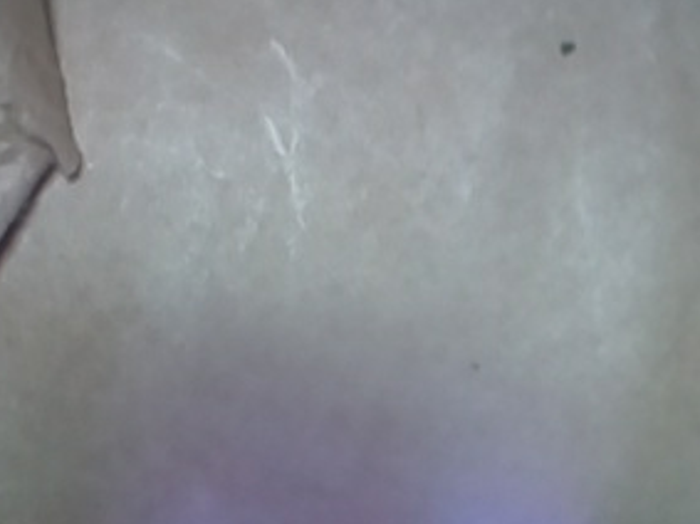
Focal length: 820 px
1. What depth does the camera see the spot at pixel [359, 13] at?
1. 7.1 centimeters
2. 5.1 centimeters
1
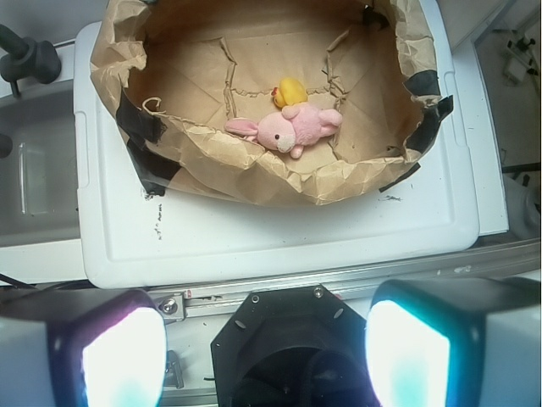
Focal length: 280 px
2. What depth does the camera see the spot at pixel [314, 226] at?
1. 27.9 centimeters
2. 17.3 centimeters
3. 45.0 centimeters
1
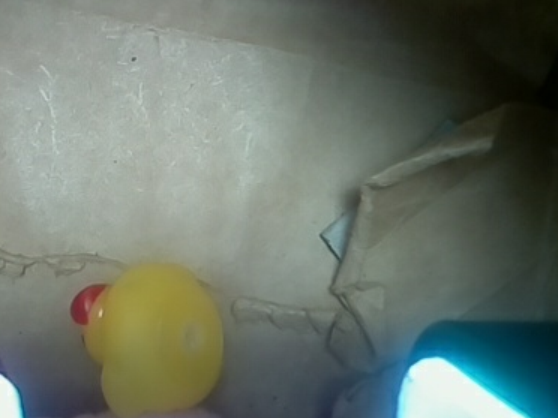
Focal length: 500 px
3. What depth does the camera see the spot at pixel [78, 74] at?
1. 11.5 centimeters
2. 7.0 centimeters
1
